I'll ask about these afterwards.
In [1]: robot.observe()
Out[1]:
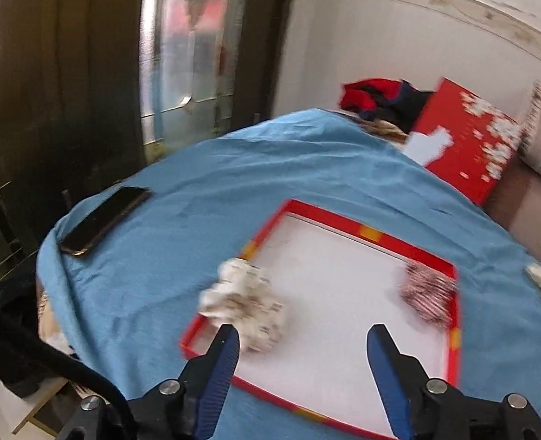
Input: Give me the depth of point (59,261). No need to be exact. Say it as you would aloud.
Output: Three hundred eleven millimetres
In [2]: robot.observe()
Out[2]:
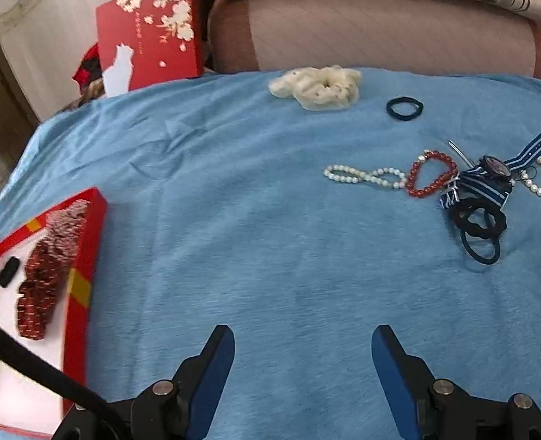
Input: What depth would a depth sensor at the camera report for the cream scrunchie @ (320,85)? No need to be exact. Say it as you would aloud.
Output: Three hundred fifty-one millimetres
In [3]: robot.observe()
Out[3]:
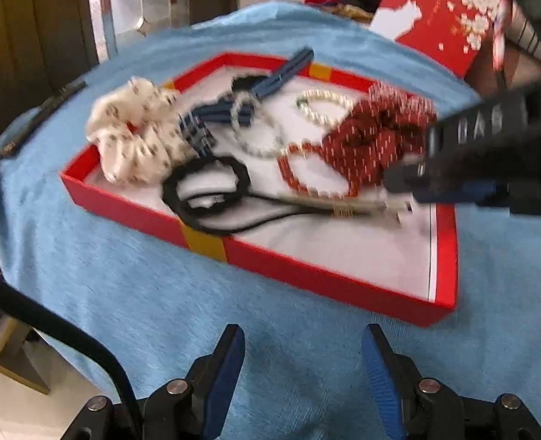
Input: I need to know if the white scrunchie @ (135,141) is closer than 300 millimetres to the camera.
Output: Yes
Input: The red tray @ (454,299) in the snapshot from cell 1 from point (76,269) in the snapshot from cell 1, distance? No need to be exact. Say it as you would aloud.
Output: Four hundred ninety-seven millimetres
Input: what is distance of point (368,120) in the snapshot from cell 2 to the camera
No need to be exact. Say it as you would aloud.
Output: Three hundred twenty-four millimetres
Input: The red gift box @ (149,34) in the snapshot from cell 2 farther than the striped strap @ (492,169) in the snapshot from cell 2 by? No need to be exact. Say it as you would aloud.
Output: Two hundred thirteen millimetres
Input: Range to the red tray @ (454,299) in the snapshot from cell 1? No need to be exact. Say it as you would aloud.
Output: Three hundred millimetres
